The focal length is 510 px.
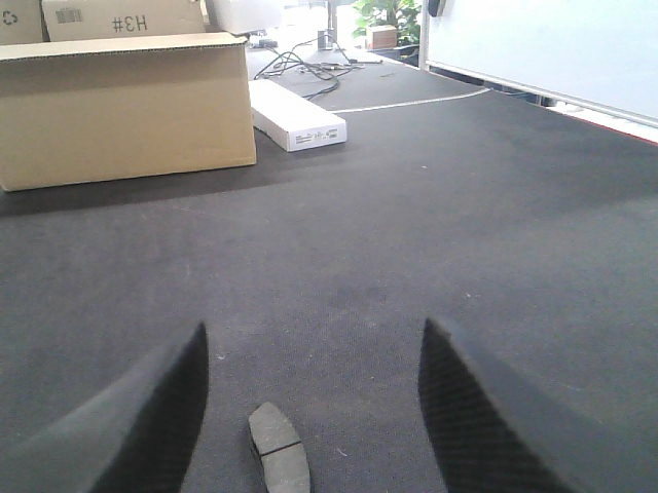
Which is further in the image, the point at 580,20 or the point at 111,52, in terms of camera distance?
the point at 580,20

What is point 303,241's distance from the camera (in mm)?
694

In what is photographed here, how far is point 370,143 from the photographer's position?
3.564 feet

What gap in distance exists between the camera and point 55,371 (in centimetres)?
48.0

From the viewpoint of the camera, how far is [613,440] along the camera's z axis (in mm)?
72

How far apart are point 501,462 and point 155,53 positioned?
88.1 centimetres

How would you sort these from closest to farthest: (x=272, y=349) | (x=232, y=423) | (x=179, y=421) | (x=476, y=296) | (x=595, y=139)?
(x=179, y=421) < (x=232, y=423) < (x=272, y=349) < (x=476, y=296) < (x=595, y=139)

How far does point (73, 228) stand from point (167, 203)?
14.4 cm

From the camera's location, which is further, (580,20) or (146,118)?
(580,20)

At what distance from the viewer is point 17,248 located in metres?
0.713

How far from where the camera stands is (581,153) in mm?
965

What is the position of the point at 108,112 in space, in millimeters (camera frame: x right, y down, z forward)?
(-363, -192, 872)

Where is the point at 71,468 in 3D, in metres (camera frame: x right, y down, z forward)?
(-0.031, 0.030, 0.063)

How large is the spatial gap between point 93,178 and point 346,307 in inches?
23.61

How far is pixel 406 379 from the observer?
451mm

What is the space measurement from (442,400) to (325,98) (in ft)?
4.758

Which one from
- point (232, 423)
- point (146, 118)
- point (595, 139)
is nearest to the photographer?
point (232, 423)

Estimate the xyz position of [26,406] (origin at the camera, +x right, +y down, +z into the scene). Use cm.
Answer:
(-25.5, 15.8, 44.3)

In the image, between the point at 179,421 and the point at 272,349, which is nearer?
the point at 179,421

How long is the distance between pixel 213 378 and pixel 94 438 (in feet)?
1.351

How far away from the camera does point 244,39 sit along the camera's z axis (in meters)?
0.796

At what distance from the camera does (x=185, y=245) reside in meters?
0.700

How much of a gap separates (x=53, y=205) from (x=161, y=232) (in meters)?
0.240
